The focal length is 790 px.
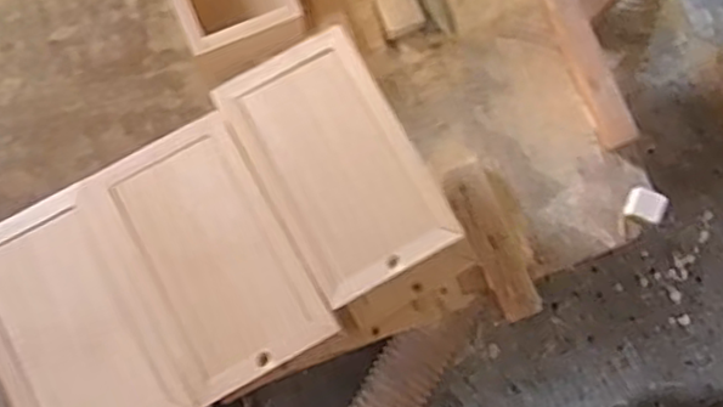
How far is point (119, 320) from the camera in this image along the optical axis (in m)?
0.383

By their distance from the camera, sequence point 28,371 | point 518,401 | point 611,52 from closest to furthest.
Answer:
point 28,371 → point 611,52 → point 518,401

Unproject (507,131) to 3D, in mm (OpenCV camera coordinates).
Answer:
(100, -50, 548)

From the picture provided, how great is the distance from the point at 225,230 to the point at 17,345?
113mm

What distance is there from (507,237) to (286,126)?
193 millimetres

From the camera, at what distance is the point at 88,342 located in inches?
14.99

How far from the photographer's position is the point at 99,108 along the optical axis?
21.55 inches

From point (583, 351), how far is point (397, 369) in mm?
313

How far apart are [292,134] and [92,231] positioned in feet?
0.361

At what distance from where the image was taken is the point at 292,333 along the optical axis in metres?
0.383

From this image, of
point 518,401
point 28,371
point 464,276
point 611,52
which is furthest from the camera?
point 518,401

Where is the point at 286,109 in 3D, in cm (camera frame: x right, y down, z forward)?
(-3.9, -4.8, 40.0)

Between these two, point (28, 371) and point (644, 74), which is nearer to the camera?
point (28, 371)

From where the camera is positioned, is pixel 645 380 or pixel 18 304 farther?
pixel 645 380

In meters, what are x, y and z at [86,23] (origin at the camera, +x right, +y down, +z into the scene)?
(-0.196, -0.128, 0.553)

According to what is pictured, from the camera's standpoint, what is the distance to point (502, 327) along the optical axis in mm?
1334

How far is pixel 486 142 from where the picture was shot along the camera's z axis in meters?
0.546

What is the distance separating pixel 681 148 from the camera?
1346mm

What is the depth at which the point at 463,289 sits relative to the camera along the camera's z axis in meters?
0.530

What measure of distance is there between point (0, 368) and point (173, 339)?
84 mm

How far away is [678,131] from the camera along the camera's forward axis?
135.0cm

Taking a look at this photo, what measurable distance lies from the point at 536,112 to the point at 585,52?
52 millimetres
